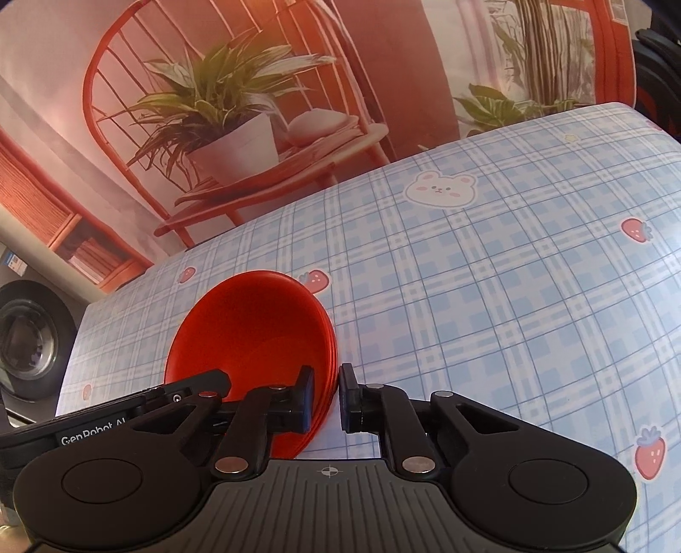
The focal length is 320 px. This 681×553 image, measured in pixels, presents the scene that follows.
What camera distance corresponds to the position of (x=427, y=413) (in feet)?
0.278

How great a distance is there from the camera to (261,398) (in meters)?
0.088

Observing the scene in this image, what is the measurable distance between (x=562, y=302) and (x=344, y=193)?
0.231 metres

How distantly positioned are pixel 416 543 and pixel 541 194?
26.6 cm

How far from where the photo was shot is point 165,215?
0.539m

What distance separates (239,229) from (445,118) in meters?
0.352

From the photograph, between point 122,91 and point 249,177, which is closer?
point 122,91

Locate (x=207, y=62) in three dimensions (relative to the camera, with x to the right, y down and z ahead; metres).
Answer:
(-0.156, -0.308, 0.312)

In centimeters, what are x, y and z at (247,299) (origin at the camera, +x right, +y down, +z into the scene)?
(-4.5, 0.1, 17.9)

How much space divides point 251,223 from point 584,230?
0.343 metres

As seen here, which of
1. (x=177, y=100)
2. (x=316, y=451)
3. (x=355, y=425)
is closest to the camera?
(x=355, y=425)

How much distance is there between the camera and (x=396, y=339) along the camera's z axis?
0.668 ft

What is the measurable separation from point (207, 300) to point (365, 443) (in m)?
0.128

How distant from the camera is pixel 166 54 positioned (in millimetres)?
288

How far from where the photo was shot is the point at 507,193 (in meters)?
0.223

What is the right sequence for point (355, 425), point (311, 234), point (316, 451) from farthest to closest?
point (311, 234) → point (316, 451) → point (355, 425)

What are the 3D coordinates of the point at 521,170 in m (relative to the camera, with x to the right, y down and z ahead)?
(0.174, -0.113, 0.230)

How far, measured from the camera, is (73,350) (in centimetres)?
42.6

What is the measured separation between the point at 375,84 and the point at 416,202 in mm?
243

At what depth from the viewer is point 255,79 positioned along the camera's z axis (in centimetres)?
34.5

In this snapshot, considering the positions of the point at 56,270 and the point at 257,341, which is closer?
the point at 257,341

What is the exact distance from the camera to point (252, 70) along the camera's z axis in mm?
334

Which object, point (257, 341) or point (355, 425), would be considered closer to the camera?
point (355, 425)
